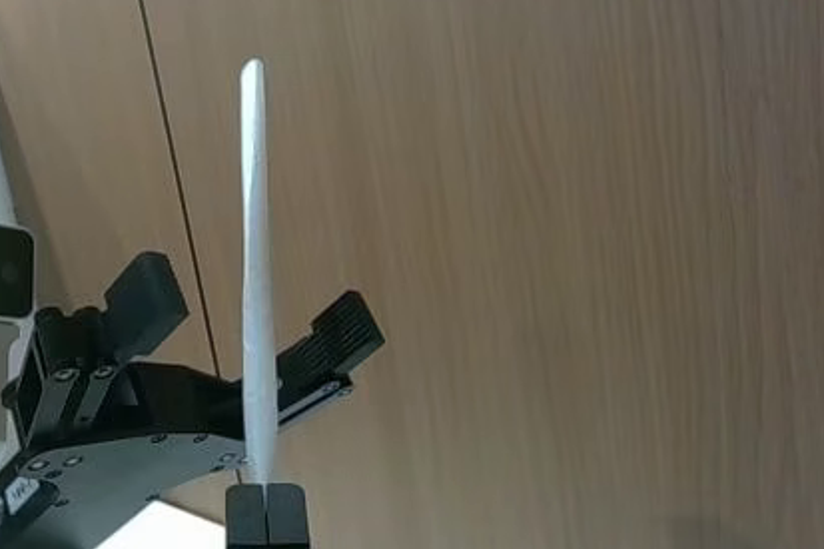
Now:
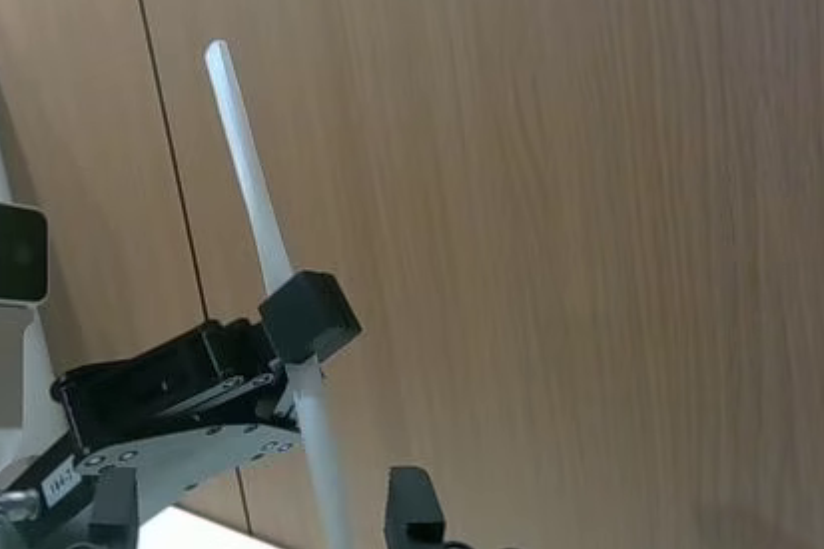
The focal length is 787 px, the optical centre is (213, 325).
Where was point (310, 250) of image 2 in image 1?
[309, 256]
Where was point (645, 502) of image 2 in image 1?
[645, 500]
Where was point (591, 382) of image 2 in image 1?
[591, 381]
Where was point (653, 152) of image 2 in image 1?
[652, 151]
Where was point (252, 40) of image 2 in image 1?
[252, 39]
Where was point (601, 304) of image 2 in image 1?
[601, 303]
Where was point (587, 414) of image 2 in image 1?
[587, 412]
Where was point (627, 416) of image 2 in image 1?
[627, 414]
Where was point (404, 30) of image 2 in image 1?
[403, 29]
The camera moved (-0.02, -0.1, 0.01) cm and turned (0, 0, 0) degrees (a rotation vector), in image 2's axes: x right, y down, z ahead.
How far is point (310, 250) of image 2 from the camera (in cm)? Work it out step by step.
Same point in image 1: (309, 256)
Lens distortion: small
Corrected for the turn = (309, 256) rotated by (0, 0, 0) degrees = (309, 256)
Disparity in y = 256 - 250 = 6 px, too small to triangulate
Depth by eye ≈ 58.4 cm
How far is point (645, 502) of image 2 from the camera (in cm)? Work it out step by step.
Same point in image 1: (645, 500)
Lens distortion: small
Corrected for the turn = (645, 500) rotated by (0, 0, 0) degrees = (645, 500)
Disparity in y = 500 - 502 = -2 px, too small to triangulate
Depth by eye ≈ 42.9 cm
